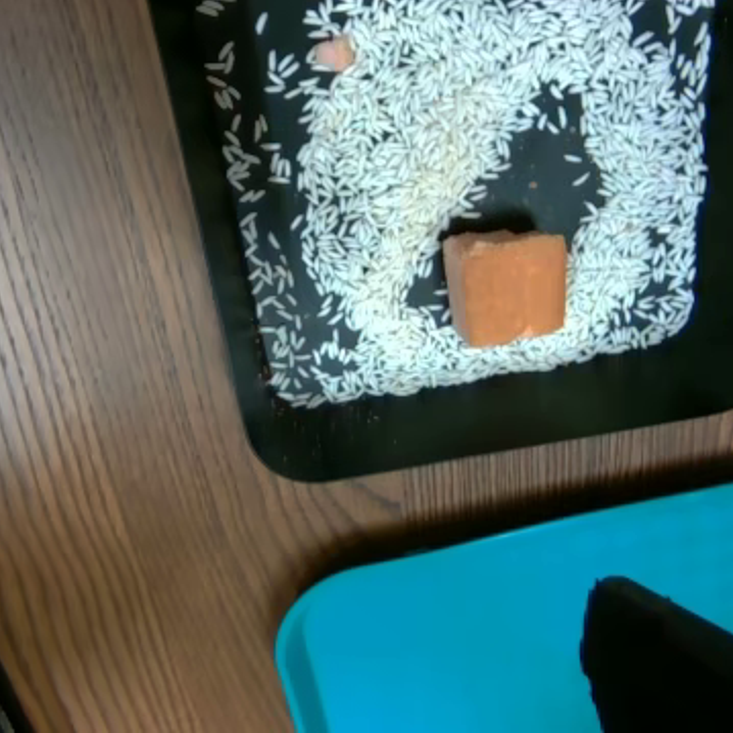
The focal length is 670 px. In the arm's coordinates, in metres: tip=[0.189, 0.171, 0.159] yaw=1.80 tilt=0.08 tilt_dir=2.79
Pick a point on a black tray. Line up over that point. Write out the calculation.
Black tray: pixel (685, 378)
Where the gripper would land: (252, 289)
Offset right in the picture ≈ 0.173 m
Offset up in the picture ≈ -0.035 m
Picture right, in the arm's axes = (cos(yaw), sin(yaw)) = (cos(1.80), sin(1.80)) = (-0.227, 0.974)
Picture up, in the arm's axes = (-sin(yaw), cos(yaw)) = (-0.974, -0.227)
Move = offset right × picture right + offset up × picture up = 0.173 × (-0.227, 0.974) + (-0.035) × (-0.974, -0.227) = (-0.005, 0.176) m
New position = tip + move = (0.189, 0.171) + (-0.005, 0.176) = (0.184, 0.347) m
Length of the move = √((-0.005)² + 0.176²) = 0.176 m
Already lined up (within 0.02 m)? 0.176 ≥ 0.02, so no
